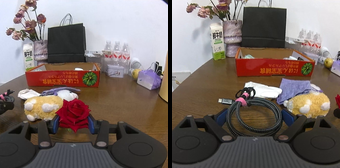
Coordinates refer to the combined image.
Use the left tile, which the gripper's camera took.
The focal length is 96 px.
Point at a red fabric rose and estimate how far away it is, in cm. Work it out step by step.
Location: (73, 110)
Opposite edges: (68, 128), (79, 100)
Size in the image = sqrt((79 - 68)^2 + (128 - 100)^2) = 30 px
Physical size ≈ 4.3 cm
Distance from the camera = focal length * physical size / size in the image = 96 * 4.3 / 30 = 13.8 cm
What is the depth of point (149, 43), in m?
0.47
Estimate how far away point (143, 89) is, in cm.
36.6
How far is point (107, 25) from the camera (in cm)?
51.4
